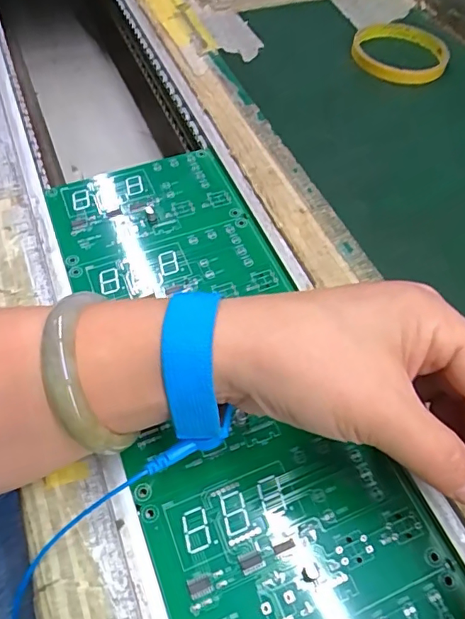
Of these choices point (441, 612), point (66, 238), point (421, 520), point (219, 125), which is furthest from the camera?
point (219, 125)

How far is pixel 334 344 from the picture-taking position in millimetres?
172

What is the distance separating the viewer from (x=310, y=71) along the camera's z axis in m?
0.432

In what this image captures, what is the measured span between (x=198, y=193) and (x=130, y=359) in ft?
0.616

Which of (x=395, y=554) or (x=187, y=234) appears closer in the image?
(x=395, y=554)

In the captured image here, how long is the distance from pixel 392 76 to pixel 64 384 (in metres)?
0.394

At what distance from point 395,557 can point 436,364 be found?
0.096m

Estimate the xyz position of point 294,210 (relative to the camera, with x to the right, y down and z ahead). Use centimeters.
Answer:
(4.1, -6.5, 32.6)

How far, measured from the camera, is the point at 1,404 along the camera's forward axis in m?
0.191

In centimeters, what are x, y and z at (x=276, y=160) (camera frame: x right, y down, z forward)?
(3.1, -10.6, 35.2)

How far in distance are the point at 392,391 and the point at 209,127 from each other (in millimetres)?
283

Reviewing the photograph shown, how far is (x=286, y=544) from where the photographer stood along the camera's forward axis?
0.730ft

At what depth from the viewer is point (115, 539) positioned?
0.215 meters

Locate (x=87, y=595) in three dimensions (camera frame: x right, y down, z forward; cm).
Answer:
(-5.8, 11.6, 20.1)

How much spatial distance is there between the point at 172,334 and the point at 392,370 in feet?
0.255

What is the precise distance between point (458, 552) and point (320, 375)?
12.2 centimetres

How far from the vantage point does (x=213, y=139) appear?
375mm

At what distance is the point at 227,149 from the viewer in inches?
14.21

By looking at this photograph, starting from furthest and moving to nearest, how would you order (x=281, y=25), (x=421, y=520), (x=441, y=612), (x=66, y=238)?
(x=281, y=25) → (x=66, y=238) → (x=421, y=520) → (x=441, y=612)

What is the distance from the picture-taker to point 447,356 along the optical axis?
0.182 metres

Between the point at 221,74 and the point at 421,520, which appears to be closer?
the point at 421,520

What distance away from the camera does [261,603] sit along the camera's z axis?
0.210 meters

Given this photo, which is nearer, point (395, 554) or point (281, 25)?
point (395, 554)
